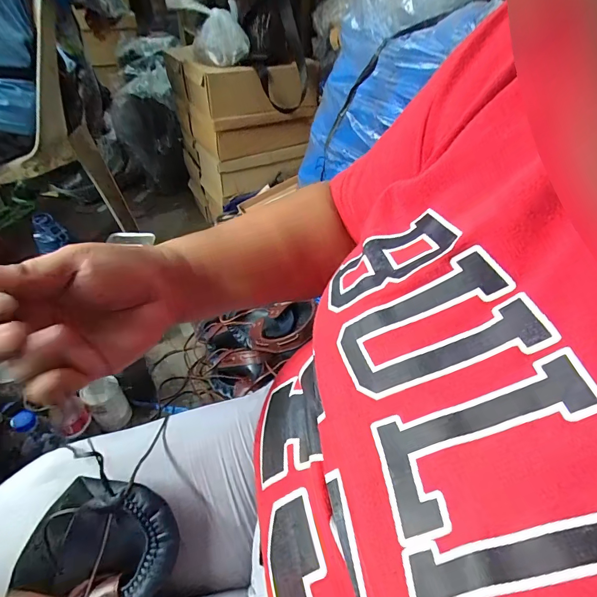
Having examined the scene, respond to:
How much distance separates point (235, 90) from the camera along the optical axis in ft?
3.08

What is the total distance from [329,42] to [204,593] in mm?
1198

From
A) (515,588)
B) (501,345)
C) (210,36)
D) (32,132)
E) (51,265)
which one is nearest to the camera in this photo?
(515,588)

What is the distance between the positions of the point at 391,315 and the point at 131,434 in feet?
1.02

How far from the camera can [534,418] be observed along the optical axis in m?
0.14

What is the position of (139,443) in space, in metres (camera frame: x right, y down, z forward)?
(-0.149, 0.136, 0.352)

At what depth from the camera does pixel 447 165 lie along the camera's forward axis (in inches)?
7.50

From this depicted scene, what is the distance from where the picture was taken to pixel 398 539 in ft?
0.46

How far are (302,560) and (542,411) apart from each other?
0.14m

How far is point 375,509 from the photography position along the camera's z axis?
0.494 feet

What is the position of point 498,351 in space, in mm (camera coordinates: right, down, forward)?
(80, 21, 150)

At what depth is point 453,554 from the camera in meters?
0.13

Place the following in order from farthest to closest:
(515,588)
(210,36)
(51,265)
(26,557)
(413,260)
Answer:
(210,36)
(26,557)
(51,265)
(413,260)
(515,588)

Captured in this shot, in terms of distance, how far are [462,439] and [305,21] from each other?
1222mm

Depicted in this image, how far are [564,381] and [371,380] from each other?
7.4 centimetres

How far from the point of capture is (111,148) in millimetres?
1439

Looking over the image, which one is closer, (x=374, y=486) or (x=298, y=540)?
(x=374, y=486)

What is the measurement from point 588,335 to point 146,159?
55.60 inches

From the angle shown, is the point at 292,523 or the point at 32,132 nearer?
the point at 292,523

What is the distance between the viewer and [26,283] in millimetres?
211

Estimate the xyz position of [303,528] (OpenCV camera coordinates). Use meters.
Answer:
(0.003, 0.122, 0.199)

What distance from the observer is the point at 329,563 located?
183 mm

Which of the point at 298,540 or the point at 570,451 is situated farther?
the point at 298,540
